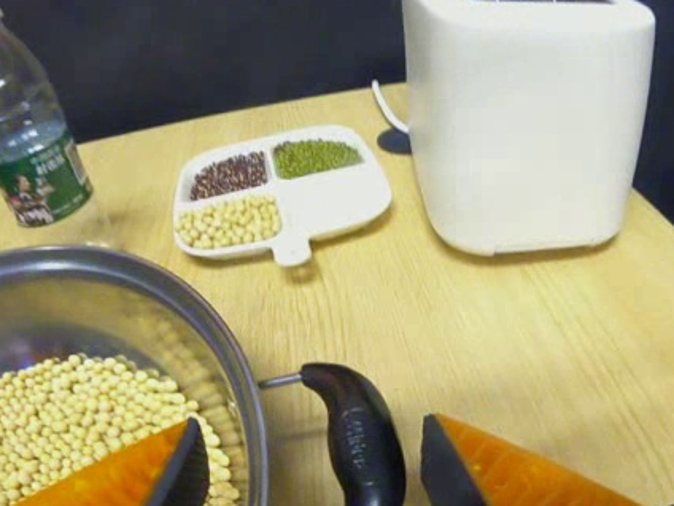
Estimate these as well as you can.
* **the spot at column 177, row 404 camera range:** 0.21 m
* **the spot at column 431, row 317 camera range:** 0.26 m
* **the spot at column 64, row 102 camera range:** 0.53 m
